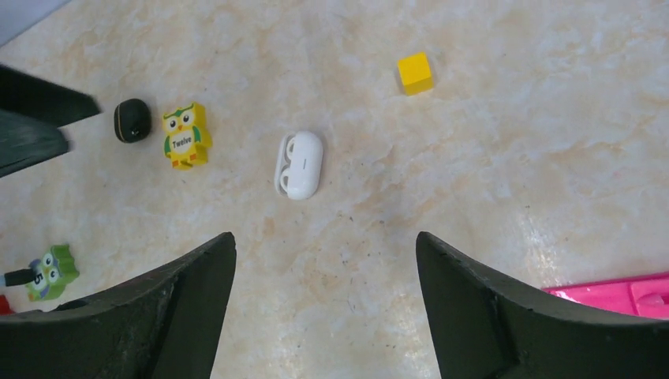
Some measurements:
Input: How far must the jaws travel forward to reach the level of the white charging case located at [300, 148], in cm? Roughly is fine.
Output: Approximately 16 centimetres.
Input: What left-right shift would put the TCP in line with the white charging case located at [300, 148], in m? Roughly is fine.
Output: Around 0.03 metres left.
